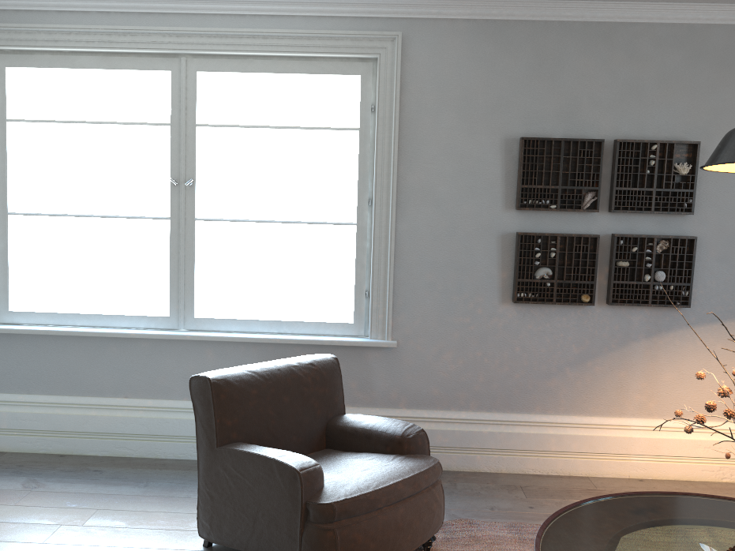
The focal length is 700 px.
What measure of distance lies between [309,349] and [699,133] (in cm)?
259

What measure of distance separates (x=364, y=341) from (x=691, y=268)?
193cm

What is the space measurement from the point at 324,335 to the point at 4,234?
205 centimetres

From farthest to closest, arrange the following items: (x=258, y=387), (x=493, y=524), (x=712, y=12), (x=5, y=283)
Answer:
(x=5, y=283) → (x=712, y=12) → (x=493, y=524) → (x=258, y=387)

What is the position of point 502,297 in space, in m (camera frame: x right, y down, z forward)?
(0.80, 0.13, 4.16)

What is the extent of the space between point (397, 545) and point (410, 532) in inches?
3.2

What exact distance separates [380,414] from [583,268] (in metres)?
1.48

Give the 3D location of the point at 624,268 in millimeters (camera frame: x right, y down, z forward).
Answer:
(1487, -38, 4073)

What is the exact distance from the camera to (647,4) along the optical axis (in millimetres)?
3941

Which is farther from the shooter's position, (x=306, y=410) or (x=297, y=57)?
(x=297, y=57)

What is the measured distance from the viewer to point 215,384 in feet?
9.86

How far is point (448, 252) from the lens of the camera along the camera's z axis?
4.14m

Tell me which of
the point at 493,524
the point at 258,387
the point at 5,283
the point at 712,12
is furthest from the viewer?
the point at 5,283

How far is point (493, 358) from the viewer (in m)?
4.19

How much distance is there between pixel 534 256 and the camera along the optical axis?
160 inches

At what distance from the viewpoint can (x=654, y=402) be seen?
4.19 m

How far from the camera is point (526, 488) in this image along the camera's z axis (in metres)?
3.97

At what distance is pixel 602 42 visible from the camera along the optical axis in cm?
403

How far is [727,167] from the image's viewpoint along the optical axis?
2151 millimetres

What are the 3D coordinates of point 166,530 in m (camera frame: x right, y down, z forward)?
(-0.95, 1.20, 3.27)

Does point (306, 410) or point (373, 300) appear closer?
point (306, 410)

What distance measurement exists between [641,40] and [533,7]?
65 centimetres
